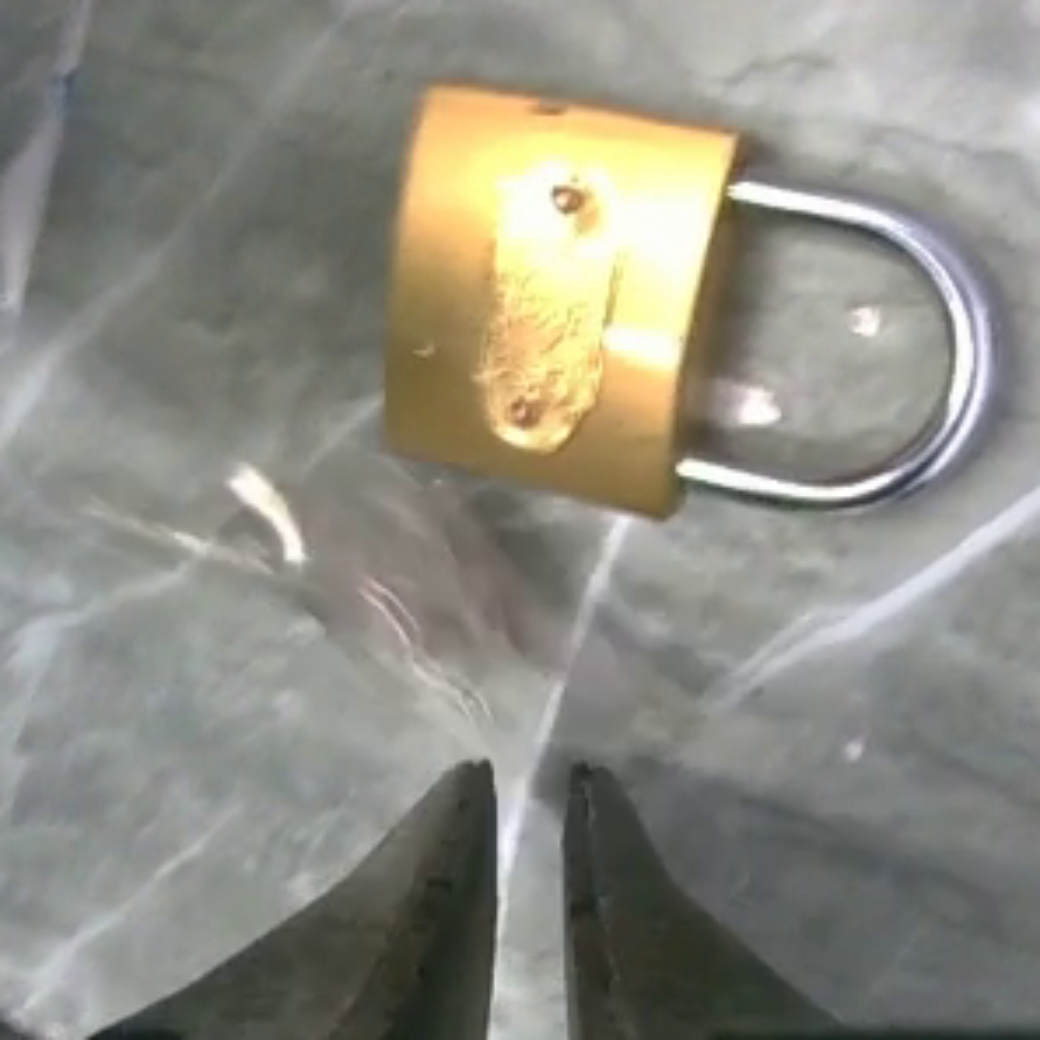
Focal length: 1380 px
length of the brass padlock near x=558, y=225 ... 5.8 cm.
